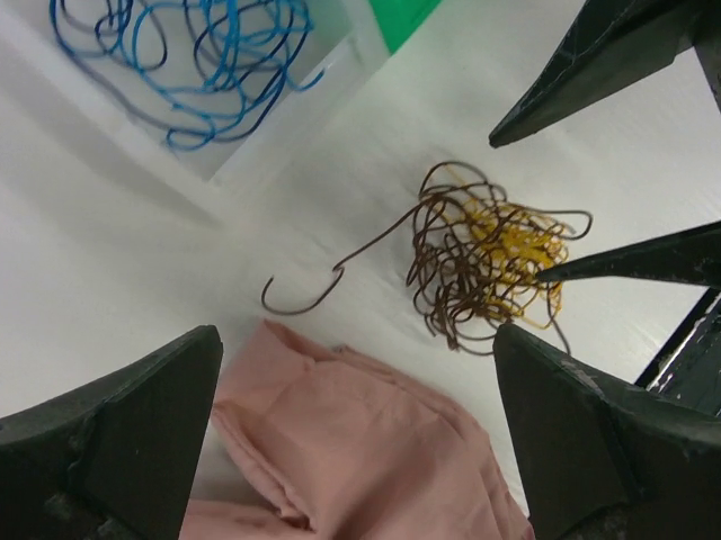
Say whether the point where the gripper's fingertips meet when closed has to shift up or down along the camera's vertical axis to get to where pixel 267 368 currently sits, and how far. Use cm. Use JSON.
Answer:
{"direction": "down", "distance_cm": 3.5}

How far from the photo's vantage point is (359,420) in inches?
11.47

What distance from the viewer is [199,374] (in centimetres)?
12.8

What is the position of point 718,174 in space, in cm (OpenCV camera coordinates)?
(23.8, -6.3, 32.0)

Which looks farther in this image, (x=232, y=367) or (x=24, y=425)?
(x=232, y=367)

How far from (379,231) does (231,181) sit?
0.09m

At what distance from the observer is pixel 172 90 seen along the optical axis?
0.26m

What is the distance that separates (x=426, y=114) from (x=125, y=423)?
9.60 inches

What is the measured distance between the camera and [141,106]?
256 mm

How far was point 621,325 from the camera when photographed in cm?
32.1

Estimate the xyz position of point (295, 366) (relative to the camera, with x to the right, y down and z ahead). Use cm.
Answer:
(-3.6, 5.3, 26.9)

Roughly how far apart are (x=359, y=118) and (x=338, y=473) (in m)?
0.21

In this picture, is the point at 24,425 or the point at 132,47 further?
the point at 132,47

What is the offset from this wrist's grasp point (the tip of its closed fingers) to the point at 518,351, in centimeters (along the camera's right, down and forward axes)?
(4.2, 0.2, -2.4)

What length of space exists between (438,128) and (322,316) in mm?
130

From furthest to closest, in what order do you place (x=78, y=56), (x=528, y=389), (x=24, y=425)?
1. (x=78, y=56)
2. (x=528, y=389)
3. (x=24, y=425)

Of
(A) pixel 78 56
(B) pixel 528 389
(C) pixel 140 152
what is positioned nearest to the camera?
(B) pixel 528 389

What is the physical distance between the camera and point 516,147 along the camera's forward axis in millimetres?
295

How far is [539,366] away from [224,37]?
234 mm

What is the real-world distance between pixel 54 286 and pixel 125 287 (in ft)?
0.12

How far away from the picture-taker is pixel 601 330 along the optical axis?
1.047 ft

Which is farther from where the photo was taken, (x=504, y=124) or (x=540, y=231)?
(x=540, y=231)

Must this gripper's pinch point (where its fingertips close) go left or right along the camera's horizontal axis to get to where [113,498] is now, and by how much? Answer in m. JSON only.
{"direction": "left", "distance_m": 0.042}

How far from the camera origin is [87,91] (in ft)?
0.62

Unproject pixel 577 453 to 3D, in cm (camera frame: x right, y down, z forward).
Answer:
(4.1, 3.5, 9.2)

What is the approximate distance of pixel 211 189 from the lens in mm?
226

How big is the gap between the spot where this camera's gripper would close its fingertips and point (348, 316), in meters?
0.14
